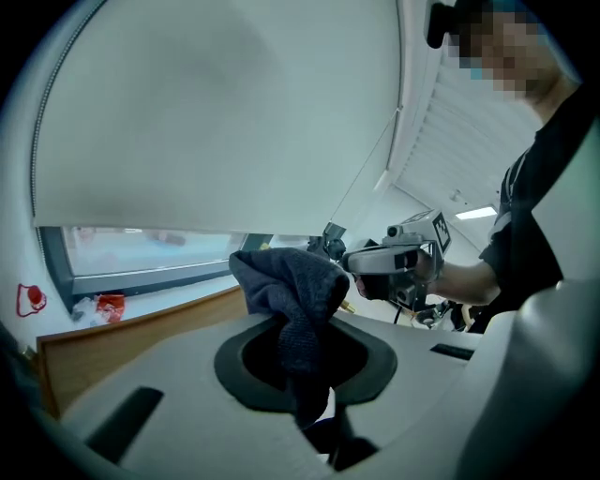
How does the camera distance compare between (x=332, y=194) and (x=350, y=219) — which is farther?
(x=350, y=219)

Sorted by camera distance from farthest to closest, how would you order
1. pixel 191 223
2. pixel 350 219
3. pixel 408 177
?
pixel 408 177, pixel 350 219, pixel 191 223

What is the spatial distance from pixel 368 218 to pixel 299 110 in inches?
151.13

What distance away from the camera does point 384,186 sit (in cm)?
303.2

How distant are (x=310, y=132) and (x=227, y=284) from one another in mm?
896

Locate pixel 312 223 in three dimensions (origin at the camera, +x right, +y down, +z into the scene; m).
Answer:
(0.104, -0.113, 1.168)

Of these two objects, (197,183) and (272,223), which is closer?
(197,183)

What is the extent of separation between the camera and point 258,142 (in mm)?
399

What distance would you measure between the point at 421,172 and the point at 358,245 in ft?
7.97

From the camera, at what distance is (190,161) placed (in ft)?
0.92

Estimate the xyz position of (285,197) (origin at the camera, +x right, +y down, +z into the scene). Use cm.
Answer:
(-7.3, -19.9, 69.0)

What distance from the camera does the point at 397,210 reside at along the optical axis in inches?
136.71

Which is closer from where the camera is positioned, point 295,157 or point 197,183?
point 197,183

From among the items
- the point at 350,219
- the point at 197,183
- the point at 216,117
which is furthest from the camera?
the point at 350,219

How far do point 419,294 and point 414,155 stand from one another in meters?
3.48

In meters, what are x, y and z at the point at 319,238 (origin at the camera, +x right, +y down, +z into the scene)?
(0.223, 0.017, 1.642)

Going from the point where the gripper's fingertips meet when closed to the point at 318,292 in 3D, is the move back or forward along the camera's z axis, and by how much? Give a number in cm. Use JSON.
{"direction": "back", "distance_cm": 2.0}

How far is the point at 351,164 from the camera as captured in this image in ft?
3.61

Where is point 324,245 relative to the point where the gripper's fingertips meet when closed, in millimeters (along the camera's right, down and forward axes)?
(302, 47, 1647)

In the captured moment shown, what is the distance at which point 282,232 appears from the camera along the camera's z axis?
85.7 centimetres

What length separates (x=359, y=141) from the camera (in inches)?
37.96

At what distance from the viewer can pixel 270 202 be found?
62.4cm

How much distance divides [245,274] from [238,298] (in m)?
0.36

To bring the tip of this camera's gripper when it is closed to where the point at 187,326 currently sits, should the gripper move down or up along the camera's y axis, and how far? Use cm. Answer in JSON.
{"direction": "down", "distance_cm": 15.1}

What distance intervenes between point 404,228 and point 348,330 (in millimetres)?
197

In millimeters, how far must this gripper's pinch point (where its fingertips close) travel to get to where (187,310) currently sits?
352

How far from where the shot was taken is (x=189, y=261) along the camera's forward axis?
2.127ft
